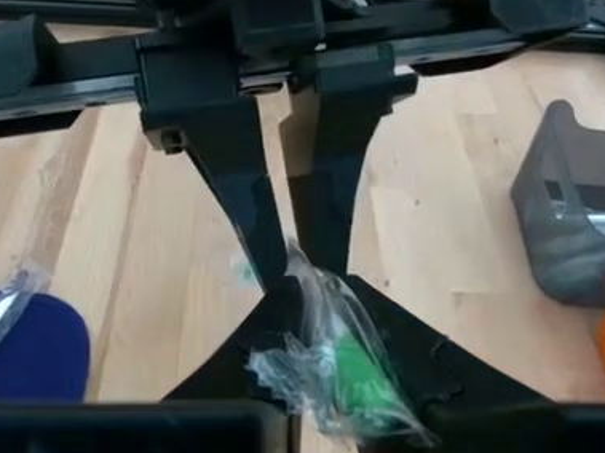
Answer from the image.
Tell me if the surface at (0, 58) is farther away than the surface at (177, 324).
No.
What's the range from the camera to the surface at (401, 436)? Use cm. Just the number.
6.7
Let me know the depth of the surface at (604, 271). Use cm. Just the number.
35.3
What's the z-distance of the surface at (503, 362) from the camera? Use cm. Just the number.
35.2
